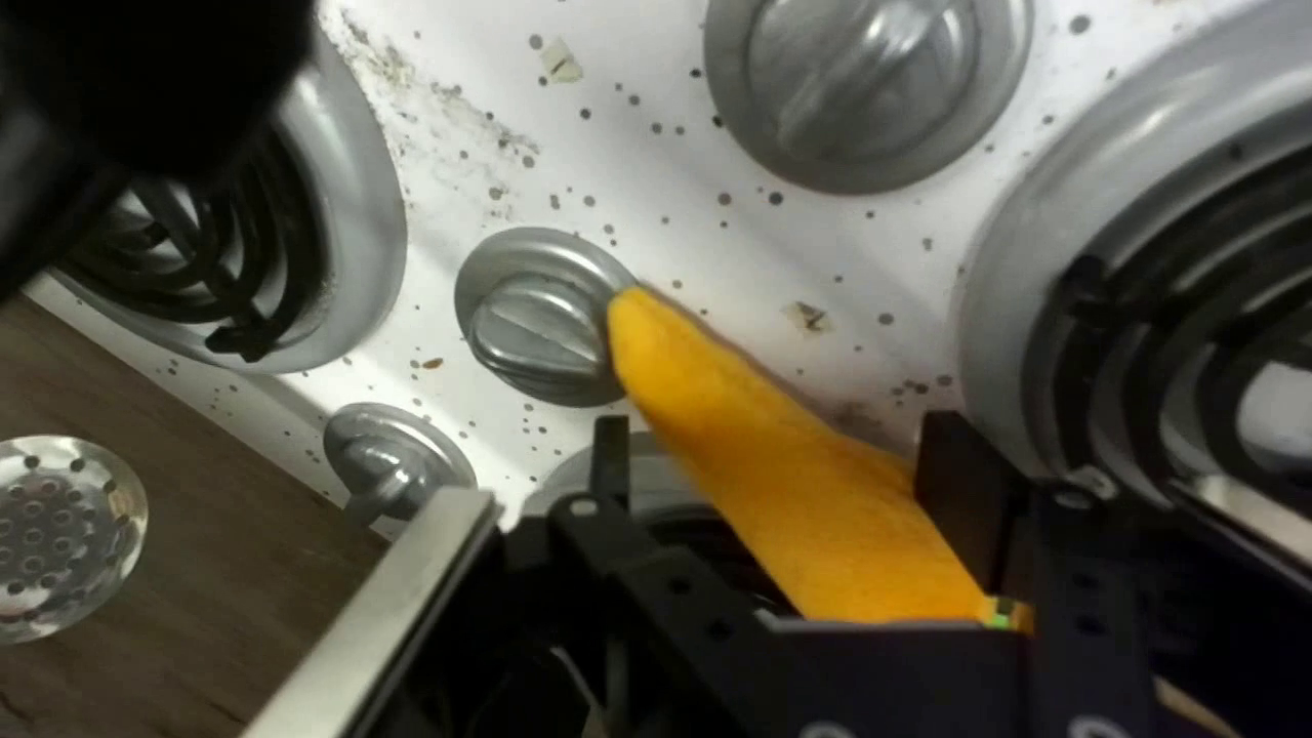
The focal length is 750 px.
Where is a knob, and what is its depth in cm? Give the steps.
Pixel: (863, 85)
Edge pixels: (713, 96), (1010, 96)
Size in pixels = 1010 - 713 = 297 px
Actual size ≈ 5.1 cm
Depth = focal length · actual size / size in pixels = 750 · 5.1 / 297 = 12.9 cm
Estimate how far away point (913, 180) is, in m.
0.142
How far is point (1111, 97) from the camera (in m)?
0.125
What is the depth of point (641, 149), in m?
0.158
